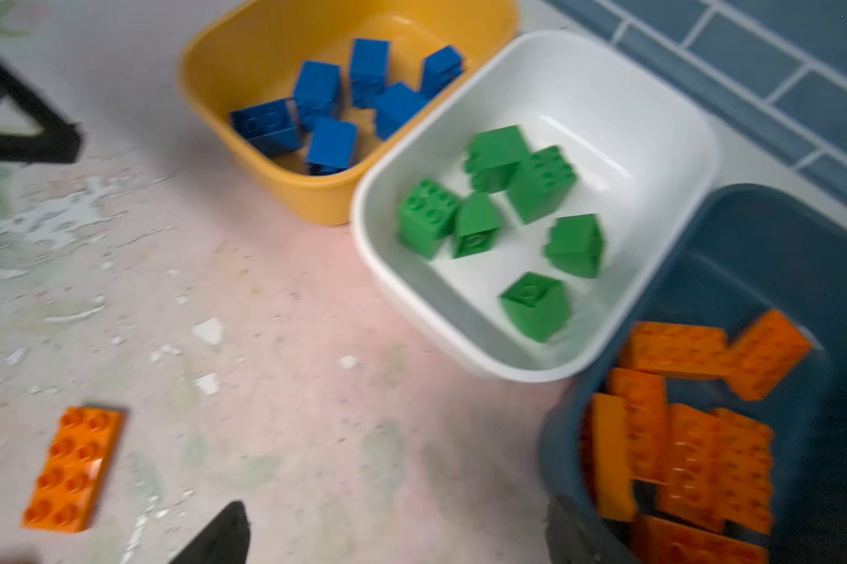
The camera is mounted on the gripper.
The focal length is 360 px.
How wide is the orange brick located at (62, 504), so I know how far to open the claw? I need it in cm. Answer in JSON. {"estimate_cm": 3.5}
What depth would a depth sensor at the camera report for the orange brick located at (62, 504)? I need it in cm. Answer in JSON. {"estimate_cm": 20.5}
